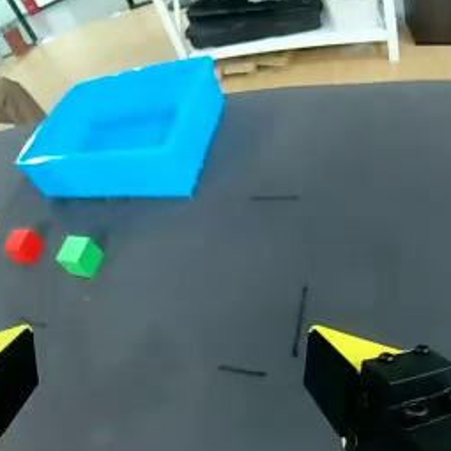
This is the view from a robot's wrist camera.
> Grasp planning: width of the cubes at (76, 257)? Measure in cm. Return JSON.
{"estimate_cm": 4.6}
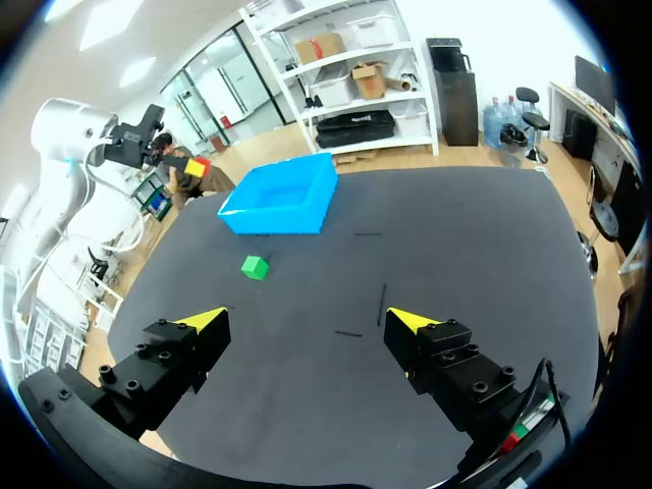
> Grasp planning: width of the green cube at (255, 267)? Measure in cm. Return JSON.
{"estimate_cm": 4.6}
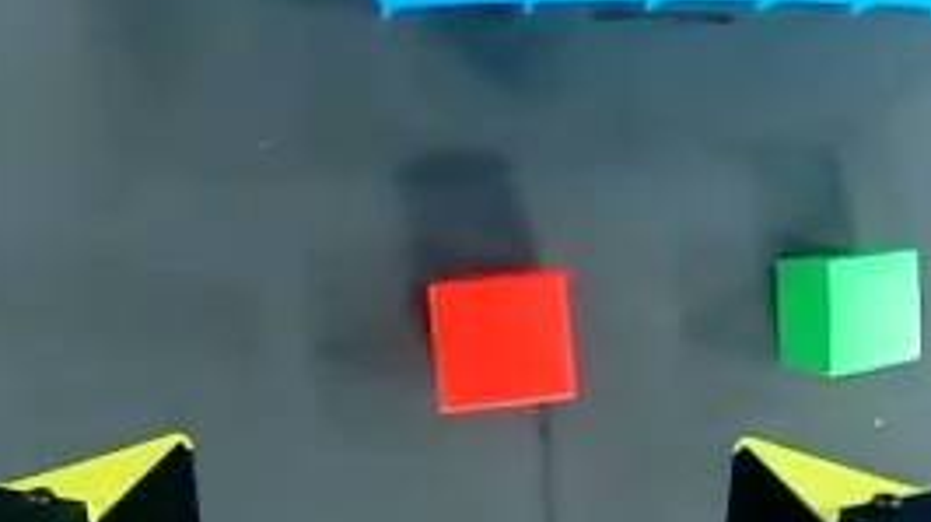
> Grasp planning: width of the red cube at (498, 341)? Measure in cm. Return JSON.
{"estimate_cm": 3.1}
